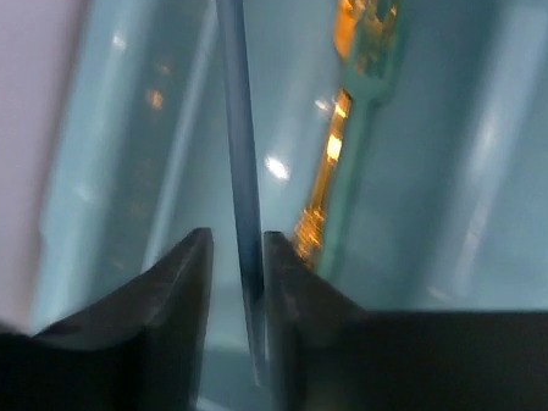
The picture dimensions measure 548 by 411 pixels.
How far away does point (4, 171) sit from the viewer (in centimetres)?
16.0

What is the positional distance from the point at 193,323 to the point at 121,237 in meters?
0.08

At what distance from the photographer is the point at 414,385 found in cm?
3.2

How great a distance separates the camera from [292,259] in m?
0.12

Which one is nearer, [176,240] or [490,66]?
[490,66]

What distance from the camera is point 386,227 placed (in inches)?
7.48

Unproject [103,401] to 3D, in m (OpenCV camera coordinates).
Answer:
(-0.019, 0.022, 0.053)

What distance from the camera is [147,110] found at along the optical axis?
175 millimetres

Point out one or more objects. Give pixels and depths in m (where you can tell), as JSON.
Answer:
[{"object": "blue fork", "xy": [236, 105]}, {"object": "gold fork", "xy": [335, 145], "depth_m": 0.199}, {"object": "teal tray", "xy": [516, 129]}]

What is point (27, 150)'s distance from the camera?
0.17 metres

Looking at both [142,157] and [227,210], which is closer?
[142,157]

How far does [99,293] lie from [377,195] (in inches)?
4.51

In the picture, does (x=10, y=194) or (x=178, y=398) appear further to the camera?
(x=10, y=194)

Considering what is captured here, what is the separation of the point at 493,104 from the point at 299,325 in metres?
0.10

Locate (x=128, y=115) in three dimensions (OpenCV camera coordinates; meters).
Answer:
(-0.051, -0.032, 0.165)

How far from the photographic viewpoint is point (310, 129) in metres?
0.20

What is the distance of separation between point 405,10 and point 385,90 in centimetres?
3.3

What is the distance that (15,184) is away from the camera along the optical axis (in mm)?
165
